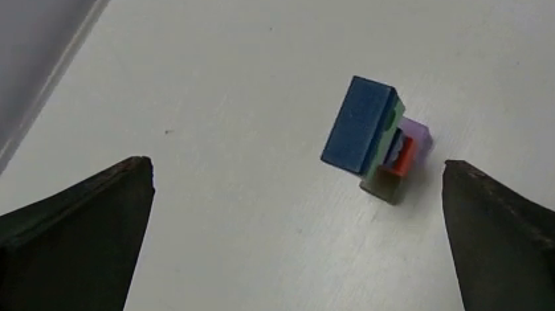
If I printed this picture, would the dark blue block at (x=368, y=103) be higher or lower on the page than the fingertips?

higher

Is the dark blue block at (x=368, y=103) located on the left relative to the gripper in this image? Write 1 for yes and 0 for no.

0

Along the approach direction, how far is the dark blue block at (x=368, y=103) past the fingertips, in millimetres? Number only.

133

